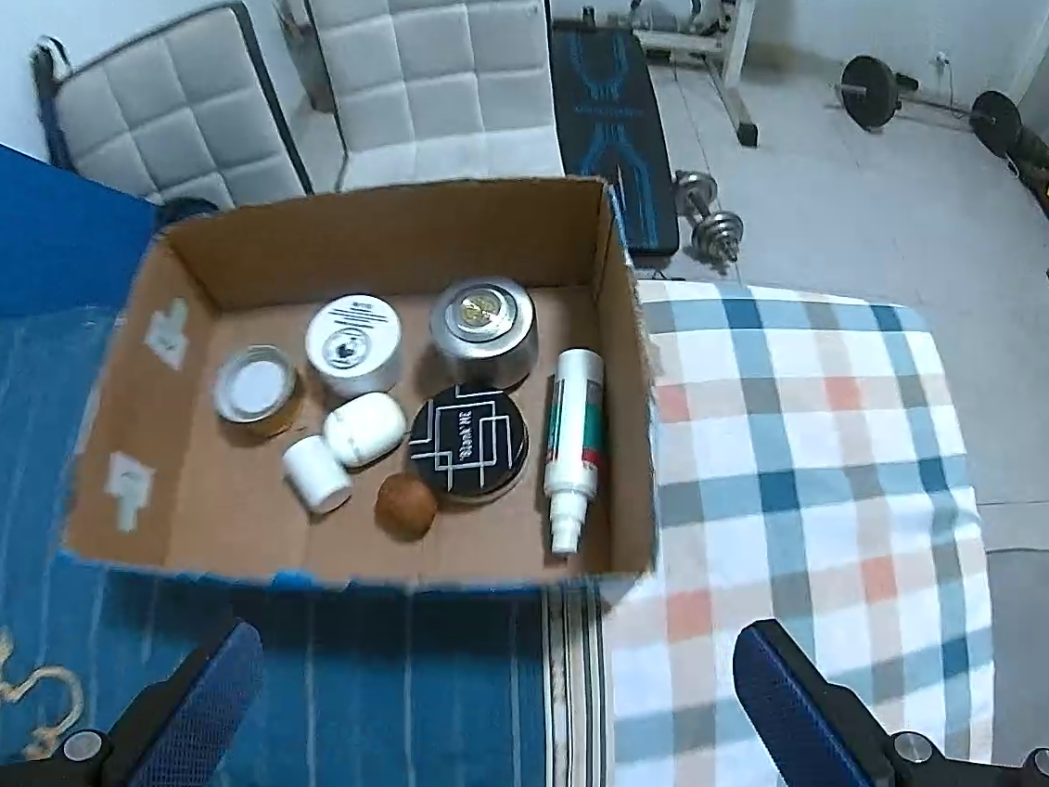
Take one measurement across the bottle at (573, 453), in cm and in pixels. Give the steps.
Real size ≈ 13.4 cm
Edge pixels: (566, 555), (582, 349)
Size in the image = √((582 − 566)² + (555 − 349)²) = 207 px
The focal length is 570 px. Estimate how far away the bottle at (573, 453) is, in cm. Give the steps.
Distance = focal length × real size / size in the image = 570 × 13.4 / 207 = 36.9 cm
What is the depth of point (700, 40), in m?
1.509
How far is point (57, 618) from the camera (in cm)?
36.1
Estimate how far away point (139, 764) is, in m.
0.062
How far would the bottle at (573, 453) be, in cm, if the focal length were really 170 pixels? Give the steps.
Distance = focal length × real size / size in the image = 170 × 13.4 / 207 = 11.0 cm
